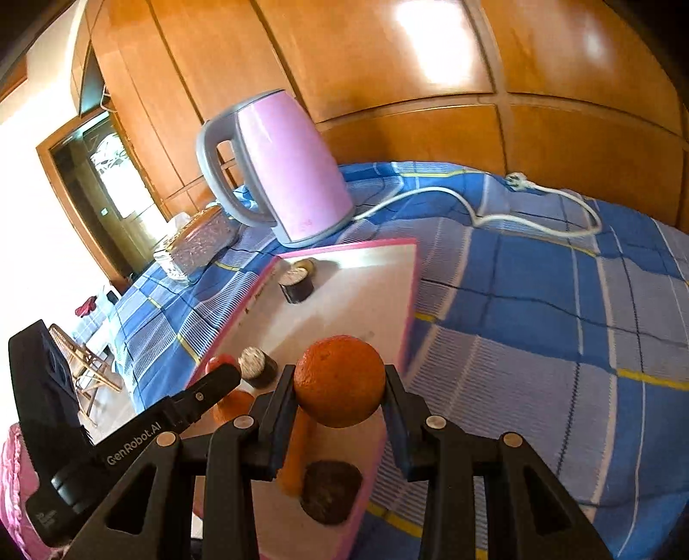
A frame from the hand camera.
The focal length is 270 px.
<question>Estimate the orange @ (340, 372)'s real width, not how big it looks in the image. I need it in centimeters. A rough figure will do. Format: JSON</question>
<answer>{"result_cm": 4}</answer>
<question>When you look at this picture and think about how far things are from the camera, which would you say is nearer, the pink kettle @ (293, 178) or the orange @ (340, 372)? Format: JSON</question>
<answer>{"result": "orange"}</answer>
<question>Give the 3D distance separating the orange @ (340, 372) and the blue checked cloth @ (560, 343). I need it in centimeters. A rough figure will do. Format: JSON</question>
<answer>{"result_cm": 19}</answer>
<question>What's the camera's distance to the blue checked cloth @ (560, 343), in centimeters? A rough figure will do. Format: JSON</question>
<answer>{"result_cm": 16}</answer>
